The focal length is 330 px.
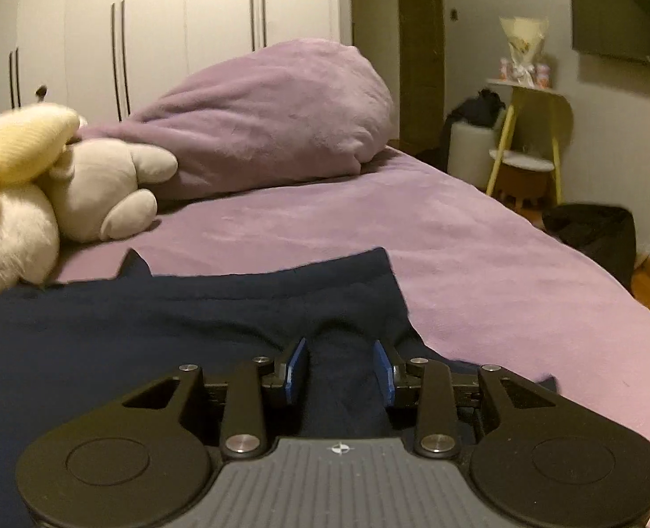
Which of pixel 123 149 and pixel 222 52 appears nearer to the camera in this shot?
pixel 123 149

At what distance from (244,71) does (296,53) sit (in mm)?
93

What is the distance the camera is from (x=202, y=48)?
140.4cm

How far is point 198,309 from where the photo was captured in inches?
6.20

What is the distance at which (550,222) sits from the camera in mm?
1281

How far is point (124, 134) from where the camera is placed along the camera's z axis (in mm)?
444

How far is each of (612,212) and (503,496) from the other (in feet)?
5.366

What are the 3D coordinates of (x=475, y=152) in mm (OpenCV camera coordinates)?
(882, -666, 1749)

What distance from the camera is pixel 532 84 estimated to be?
1.187 metres

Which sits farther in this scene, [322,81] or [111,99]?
[111,99]

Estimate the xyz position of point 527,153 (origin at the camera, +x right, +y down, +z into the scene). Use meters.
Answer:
(1.162, -0.655, 1.594)

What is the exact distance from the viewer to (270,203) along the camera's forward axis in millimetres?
428

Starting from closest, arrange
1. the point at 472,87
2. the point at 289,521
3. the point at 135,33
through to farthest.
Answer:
the point at 289,521
the point at 135,33
the point at 472,87

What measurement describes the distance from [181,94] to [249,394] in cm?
57.7

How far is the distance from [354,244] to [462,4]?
2.475 m

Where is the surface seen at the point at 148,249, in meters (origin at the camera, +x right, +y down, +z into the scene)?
(-0.204, -0.018, 0.346)

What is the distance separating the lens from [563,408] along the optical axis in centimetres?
5.7

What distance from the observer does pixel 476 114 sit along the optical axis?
1756mm

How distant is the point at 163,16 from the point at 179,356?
195.7cm

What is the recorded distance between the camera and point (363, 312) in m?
0.156

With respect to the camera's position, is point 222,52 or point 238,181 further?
point 222,52

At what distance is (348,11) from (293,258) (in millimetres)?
1771

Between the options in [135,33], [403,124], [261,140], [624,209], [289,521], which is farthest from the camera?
[403,124]
